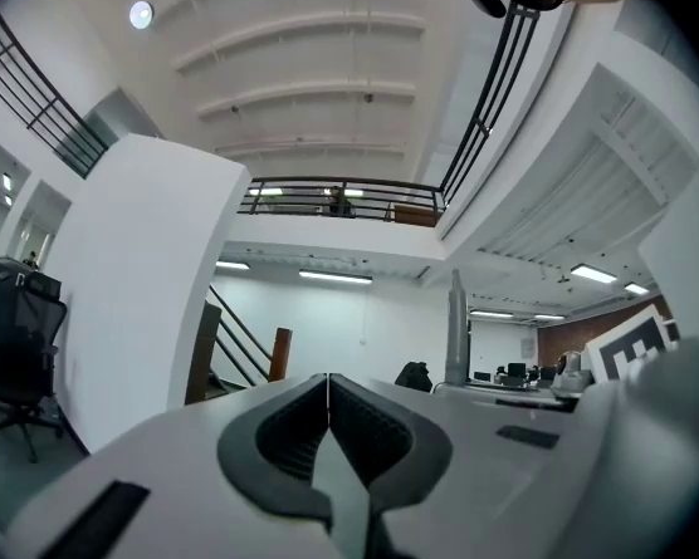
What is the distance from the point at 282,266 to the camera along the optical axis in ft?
11.508

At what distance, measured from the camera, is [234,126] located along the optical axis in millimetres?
3680

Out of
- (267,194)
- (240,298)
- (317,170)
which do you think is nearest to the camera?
(267,194)

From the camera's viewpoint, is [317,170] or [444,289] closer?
[444,289]

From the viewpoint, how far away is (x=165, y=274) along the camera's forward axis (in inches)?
23.82

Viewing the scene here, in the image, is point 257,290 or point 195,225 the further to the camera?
point 257,290

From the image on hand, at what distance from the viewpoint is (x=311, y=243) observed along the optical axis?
2232 millimetres

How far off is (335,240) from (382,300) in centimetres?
155.7

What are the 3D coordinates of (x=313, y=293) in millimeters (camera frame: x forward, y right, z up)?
(3356, -643, -251)

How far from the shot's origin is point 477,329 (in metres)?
5.212

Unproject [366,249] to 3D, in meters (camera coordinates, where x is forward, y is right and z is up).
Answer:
(2.213, 0.201, 0.354)

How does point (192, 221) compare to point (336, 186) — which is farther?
point (336, 186)

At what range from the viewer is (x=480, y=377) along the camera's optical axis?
15.177 feet

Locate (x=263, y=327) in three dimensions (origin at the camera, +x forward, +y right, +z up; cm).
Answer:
(315.6, -155.0, -87.5)

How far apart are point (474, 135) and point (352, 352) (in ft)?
11.457

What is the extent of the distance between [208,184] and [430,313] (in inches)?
136.60

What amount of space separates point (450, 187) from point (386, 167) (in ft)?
9.481

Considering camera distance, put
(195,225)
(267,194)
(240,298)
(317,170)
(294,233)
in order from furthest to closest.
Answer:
1. (317,170)
2. (240,298)
3. (267,194)
4. (294,233)
5. (195,225)

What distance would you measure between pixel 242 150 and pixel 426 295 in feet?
19.811

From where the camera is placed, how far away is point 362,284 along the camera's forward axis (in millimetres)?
3399

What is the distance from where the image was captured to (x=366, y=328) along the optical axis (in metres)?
3.171

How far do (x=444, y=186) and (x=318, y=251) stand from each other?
208.6cm

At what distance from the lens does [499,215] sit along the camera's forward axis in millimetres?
1393
